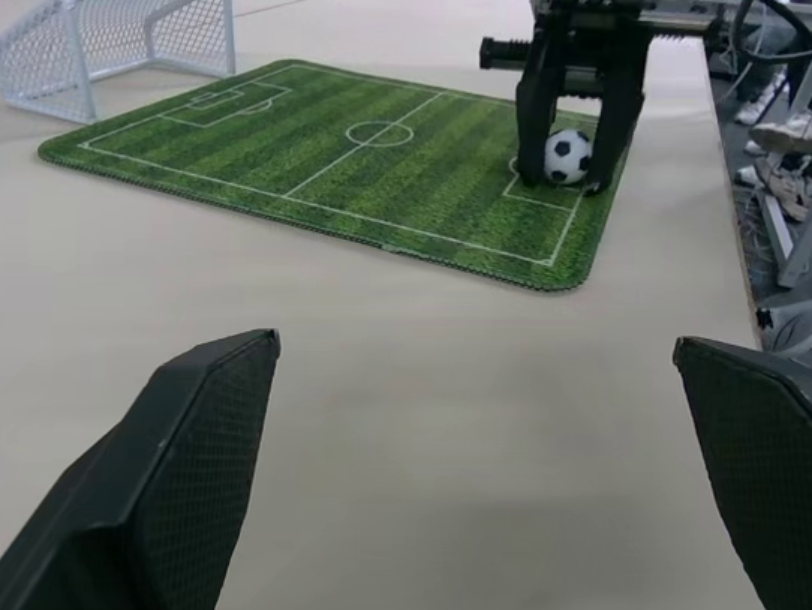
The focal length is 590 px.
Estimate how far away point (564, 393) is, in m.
0.15
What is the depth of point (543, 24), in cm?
23.5
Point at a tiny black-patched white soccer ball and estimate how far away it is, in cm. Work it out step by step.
Position in the image: (567, 146)
Endpoints: (567, 129), (567, 185)
Size in the image = 185 - 129 = 56 px
Real size: about 2.3 cm
Depth = focal length * real size / size in the image = 590 * 2.3 / 56 = 24.2 cm
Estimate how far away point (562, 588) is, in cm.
10.9
